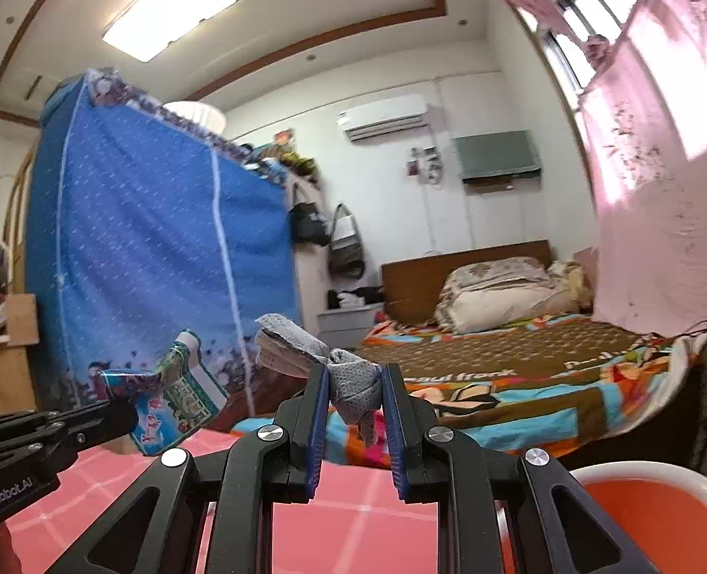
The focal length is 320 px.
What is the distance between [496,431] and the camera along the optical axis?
0.53 meters

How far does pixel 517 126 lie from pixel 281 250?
7.536 ft

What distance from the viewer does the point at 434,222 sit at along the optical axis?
8.439 feet

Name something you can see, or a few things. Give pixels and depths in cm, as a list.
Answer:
- grey wad (348, 390): 11.1 cm

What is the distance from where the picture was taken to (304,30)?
7.597 ft

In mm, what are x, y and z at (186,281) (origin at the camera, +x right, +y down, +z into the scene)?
(-633, -23, 1095)

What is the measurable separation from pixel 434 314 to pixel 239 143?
2764 millimetres

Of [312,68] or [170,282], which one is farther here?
[312,68]

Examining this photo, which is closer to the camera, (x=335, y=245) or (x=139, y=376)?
(x=139, y=376)

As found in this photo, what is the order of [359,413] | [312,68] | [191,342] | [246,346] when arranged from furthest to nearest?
[312,68]
[246,346]
[191,342]
[359,413]

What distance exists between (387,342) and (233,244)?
3.447ft

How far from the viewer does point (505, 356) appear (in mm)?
1136

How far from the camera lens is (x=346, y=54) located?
2.66 meters

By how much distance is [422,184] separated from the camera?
8.521ft

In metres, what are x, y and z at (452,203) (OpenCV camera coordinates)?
(0.834, -0.700, 2.524)

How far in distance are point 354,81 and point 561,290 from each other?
8.910 ft

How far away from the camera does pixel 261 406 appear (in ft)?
4.63

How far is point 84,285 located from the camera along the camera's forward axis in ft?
2.26
